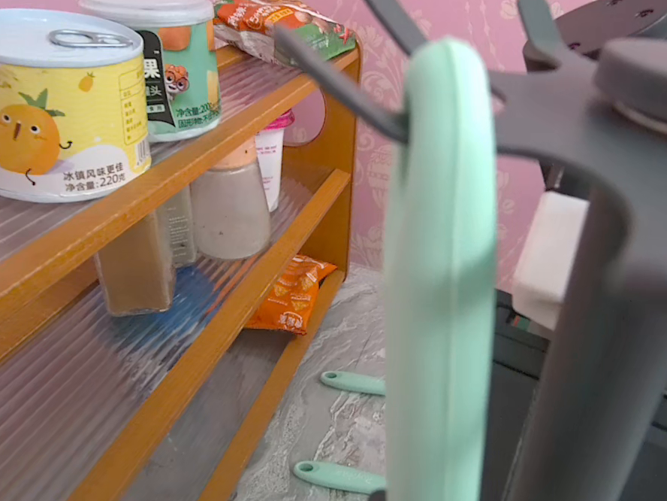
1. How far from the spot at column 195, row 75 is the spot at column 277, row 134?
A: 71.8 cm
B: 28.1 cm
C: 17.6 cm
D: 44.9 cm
C
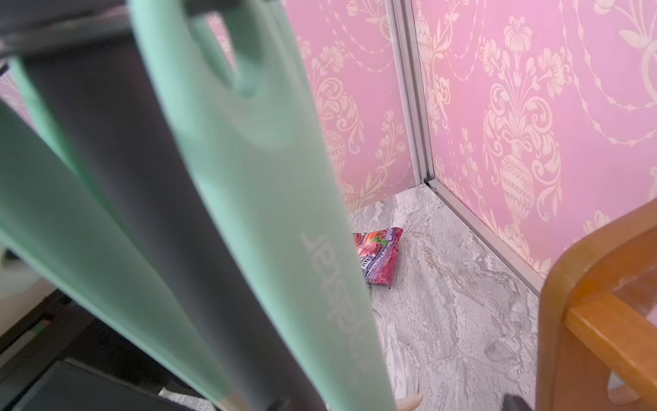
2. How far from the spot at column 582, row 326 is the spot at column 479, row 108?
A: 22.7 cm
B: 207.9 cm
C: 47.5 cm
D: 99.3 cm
C
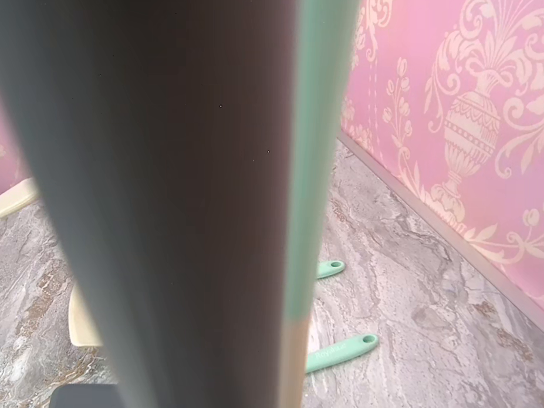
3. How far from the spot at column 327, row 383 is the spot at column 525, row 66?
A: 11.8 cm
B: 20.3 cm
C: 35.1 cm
C
